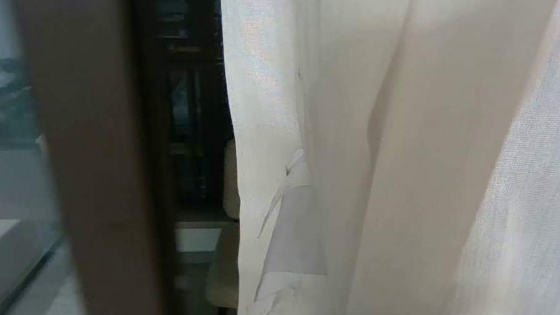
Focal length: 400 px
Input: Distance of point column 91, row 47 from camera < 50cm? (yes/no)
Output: yes
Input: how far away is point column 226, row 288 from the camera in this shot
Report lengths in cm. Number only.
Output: 154.1
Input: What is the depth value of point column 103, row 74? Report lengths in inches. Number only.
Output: 12.2
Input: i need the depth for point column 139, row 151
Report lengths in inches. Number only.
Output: 13.1
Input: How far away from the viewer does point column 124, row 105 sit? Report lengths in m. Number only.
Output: 0.318
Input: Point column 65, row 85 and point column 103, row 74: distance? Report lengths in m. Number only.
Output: 0.031
